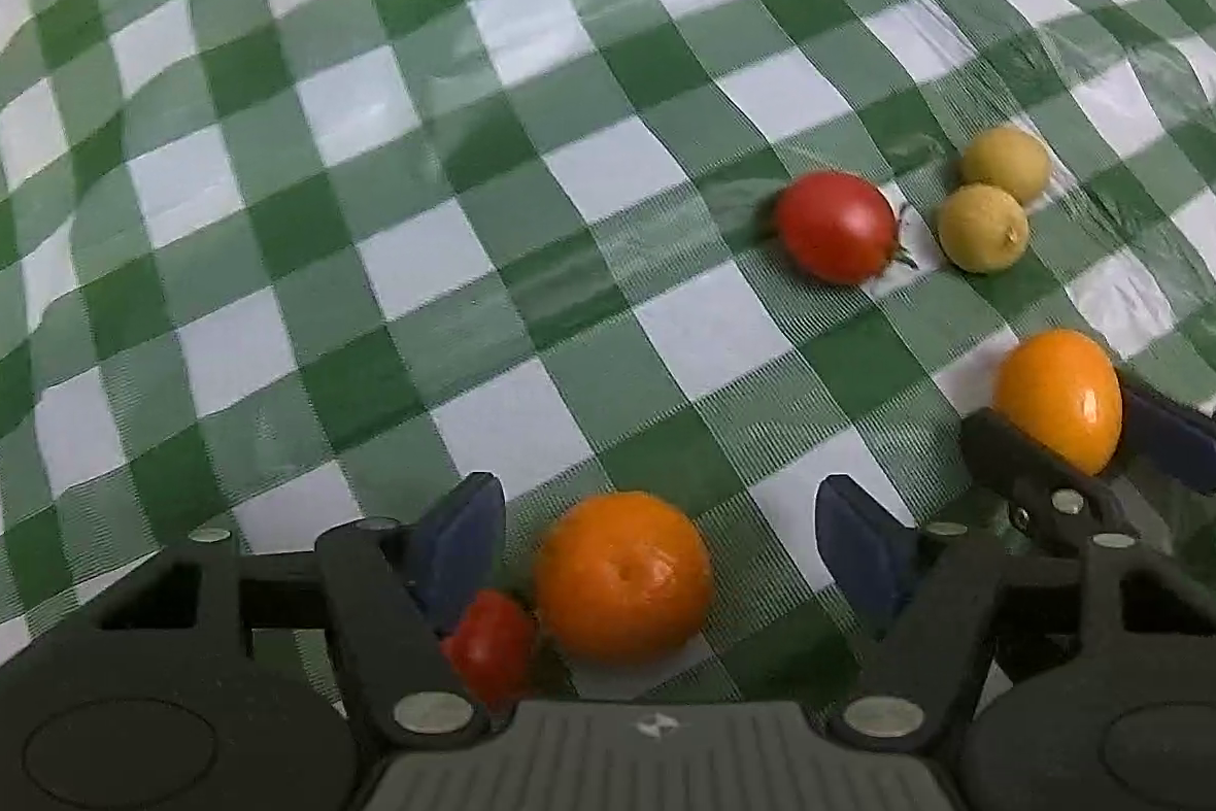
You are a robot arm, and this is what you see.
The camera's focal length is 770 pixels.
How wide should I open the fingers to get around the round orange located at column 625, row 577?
About 4 centimeters
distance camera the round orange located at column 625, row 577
About 15 centimeters
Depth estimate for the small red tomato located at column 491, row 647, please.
About 15 centimeters
